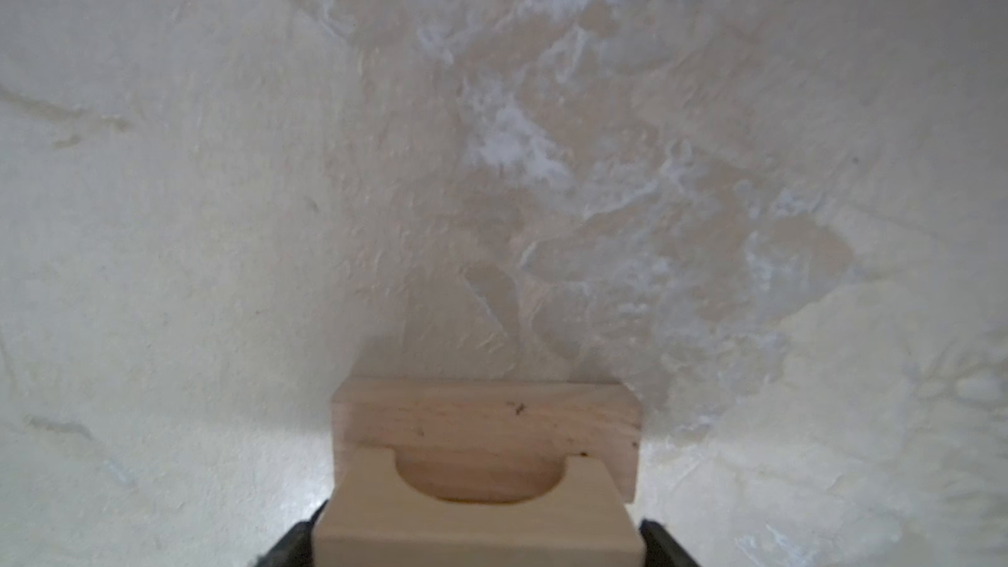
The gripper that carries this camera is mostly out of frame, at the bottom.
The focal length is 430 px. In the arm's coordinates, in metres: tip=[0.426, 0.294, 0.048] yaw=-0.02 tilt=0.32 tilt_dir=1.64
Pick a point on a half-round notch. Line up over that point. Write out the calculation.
Half-round notch: pixel (479, 479)
Going straight down, the gripper lands at: (472, 554)
Error right in the picture ≈ 0.001 m
Error up in the picture ≈ 0.010 m
Picture right, in the arm's axes = (cos(yaw), sin(yaw)) = (cos(-0.02), sin(-0.02)) = (1.000, -0.020)
Picture up, in the arm's axes = (-sin(yaw), cos(yaw)) = (0.020, 1.000)
Move = error right · picture right + error up · picture up = 0.001 · (1.000, -0.020) + 0.010 · (0.020, 1.000) = (0.001, 0.010) m
Target = tip + move = (0.426, 0.294) + (0.001, 0.010) = (0.427, 0.304) m
Distance to move = √(0.001² + 0.010²) = 0.010 m
Lined up already (within 0.02 m)? 0.010 < 0.02, so yes
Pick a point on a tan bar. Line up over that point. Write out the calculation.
Tan bar: pixel (487, 422)
Going straight down, the gripper lands at: (472, 554)
Error right in the picture ≈ 0.004 m
Error up in the picture ≈ 0.024 m
Picture right, in the arm's axes = (cos(yaw), sin(yaw)) = (cos(-0.02), sin(-0.02)) = (1.000, -0.020)
Picture up, in the arm's axes = (-sin(yaw), cos(yaw)) = (0.020, 1.000)
Move = error right · picture right + error up · picture up = 0.004 · (1.000, -0.020) + 0.024 · (0.020, 1.000) = (0.004, 0.024) m
Target = tip + move = (0.426, 0.294) + (0.004, 0.024) = (0.430, 0.318) m
Distance to move = √(0.004² + 0.024²) = 0.024 m
Lined up already (within 0.02 m)? 0.024 ≥ 0.02, so no
